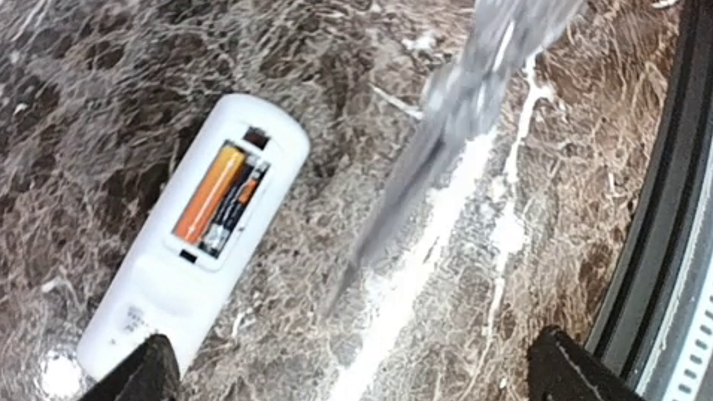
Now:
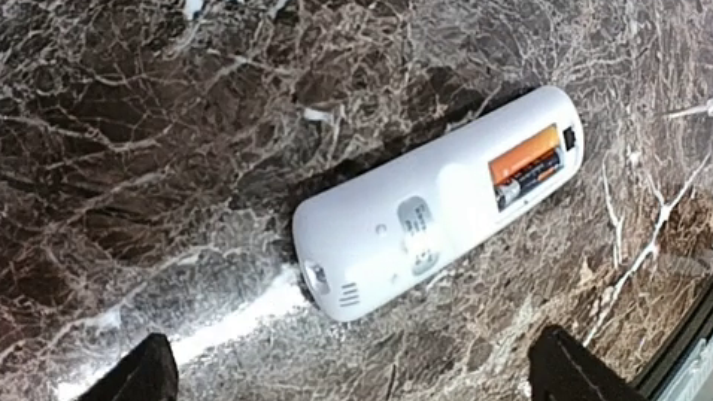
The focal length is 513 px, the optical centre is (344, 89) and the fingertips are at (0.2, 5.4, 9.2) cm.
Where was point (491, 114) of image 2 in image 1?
[173, 176]
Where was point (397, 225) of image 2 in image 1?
[120, 334]
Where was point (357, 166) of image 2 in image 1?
[98, 295]
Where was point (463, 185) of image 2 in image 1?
[159, 267]
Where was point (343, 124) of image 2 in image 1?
[70, 277]
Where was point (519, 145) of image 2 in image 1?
[195, 193]
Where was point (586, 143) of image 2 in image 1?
[330, 92]
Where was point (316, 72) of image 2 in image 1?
[30, 259]
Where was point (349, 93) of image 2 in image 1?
[58, 254]
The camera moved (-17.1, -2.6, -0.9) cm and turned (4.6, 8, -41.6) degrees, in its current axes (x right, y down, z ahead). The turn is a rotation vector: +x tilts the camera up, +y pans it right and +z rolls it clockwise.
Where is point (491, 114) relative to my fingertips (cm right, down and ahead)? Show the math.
Same point in image 1: (173, 176)
Lens distortion: small
With the camera's turn undone = (173, 176) rotated by (-4.6, -8, 41.6) degrees = (63, 50)
Parallax in x = 63 − 491 = -428 px
Pixels from centre = 63 − 344 = -281 px
Depth = (focal length × move right − pixels from centre × move ahead) ÷ parallax = (513 × (-17.1) − (-281) × (-0.9)) ÷ (-428) = (-8772.3 − 252.9) ÷ (-428) = -9025.2 ÷ (-428) = 21.1 cm
Right of the camera ≈ 6.2 cm
Down from the camera ≈ 1.0 cm
From the fingertips = (right, down, depth) − fingertips = (6.2, 1.0, 21.1) − (0.2, 5.4, 9.2) = (6.0, -4.4, 11.9) cm
Between the fingers? no
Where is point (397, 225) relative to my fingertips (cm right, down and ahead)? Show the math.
Same point in image 1: (120, 334)
Lens distortion: too large to triangulate
Estimated depth ≈ 15.9 cm
Right of the camera = (x − centre x) × depth ÷ focal length = (397 − 344) × 15.9 ÷ 513 = 1.6 cm
Down from the camera = (y − centre y) × depth ÷ focal length = (225 − 89) × 15.9 ÷ 513 = 4.2 cm
From the fingertips = (right, down, depth) − fingertips = (1.6, 4.2, 15.9) − (0.2, 5.4, 9.2) = (1.4, -1.2, 6.7) cm
Between the fingers? no
